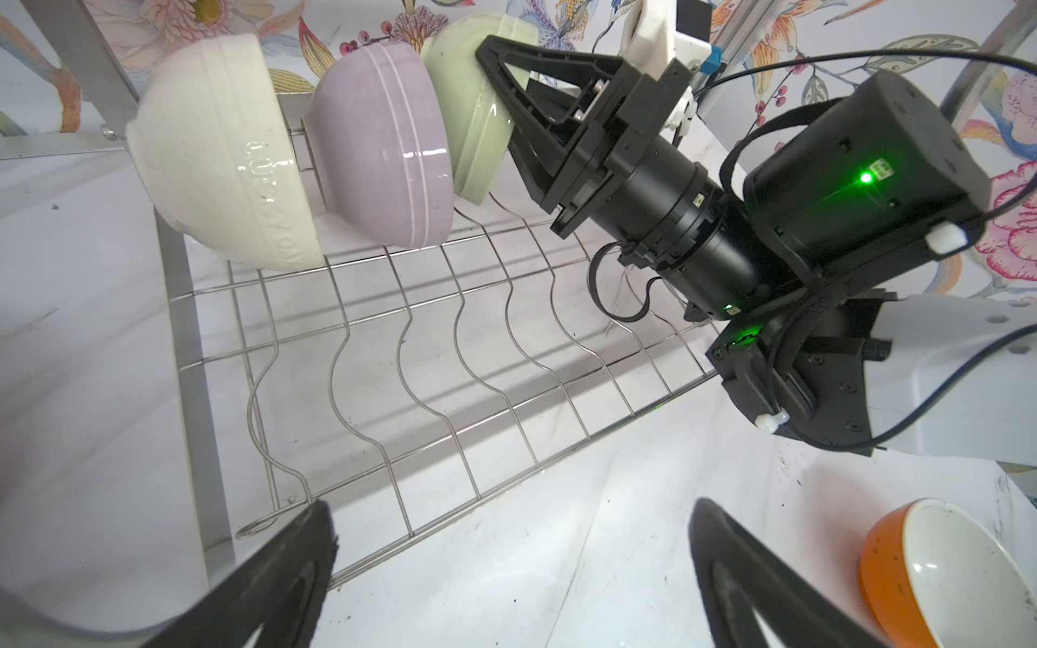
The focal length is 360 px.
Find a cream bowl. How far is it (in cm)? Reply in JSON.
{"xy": [224, 157], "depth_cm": 15.7}
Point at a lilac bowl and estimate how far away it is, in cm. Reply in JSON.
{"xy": [386, 152], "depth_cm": 18.8}
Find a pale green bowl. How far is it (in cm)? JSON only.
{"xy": [477, 112], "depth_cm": 21.0}
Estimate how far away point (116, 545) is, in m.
0.182
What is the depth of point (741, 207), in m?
0.199
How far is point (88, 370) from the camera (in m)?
0.210
